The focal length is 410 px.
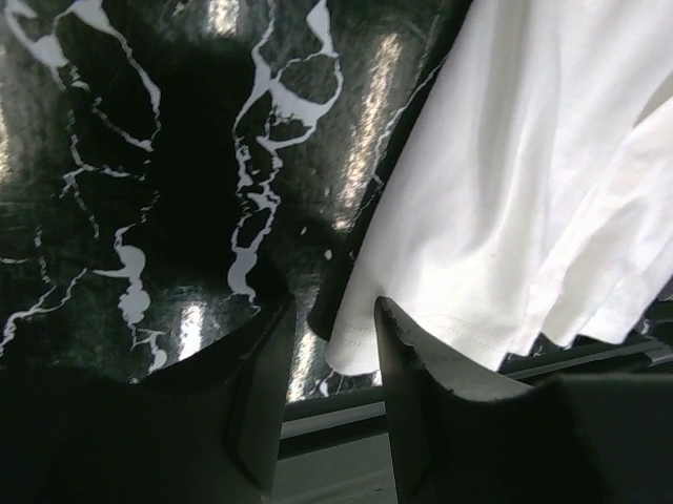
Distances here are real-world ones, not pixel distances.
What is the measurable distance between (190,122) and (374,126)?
0.178 feet

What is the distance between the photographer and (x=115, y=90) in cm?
9.3

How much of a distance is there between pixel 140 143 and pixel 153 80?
1.6 centimetres

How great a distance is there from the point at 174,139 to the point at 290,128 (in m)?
0.031

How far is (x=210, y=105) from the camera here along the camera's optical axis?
104mm

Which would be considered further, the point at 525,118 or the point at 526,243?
the point at 526,243

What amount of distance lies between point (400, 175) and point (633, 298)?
189mm

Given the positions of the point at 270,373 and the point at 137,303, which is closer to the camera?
the point at 270,373

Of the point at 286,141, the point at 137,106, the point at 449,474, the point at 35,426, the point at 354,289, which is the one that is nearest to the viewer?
the point at 35,426

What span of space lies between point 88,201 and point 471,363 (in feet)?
0.331

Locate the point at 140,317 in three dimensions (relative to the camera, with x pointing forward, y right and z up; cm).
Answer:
(12.9, -6.3, -2.0)

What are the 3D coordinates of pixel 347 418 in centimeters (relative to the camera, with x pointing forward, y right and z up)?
(21.9, 0.5, -8.7)

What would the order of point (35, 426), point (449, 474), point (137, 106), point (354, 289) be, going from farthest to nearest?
1. point (354, 289)
2. point (137, 106)
3. point (449, 474)
4. point (35, 426)

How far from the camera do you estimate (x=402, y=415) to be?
9.4 cm

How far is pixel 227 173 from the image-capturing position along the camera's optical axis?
115 millimetres

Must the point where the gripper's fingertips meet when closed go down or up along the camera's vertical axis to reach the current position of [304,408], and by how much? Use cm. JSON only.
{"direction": "down", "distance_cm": 5.5}

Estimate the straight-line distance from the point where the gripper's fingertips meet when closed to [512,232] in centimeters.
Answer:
7.3

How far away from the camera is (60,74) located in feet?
0.287

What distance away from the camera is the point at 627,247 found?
194 mm

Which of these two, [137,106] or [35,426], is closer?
[35,426]

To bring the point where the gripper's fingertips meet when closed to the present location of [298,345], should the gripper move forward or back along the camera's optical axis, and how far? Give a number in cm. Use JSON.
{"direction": "forward", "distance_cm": 1.9}

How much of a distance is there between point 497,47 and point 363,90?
0.042m

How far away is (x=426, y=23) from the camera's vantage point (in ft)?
0.378

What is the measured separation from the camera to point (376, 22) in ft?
0.359

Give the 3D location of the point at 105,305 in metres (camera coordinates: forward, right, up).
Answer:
(0.122, -0.070, -0.015)

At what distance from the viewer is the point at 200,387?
0.226 ft

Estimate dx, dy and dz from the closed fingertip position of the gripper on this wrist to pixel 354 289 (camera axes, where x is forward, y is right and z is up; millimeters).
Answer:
(4, 8, 7)
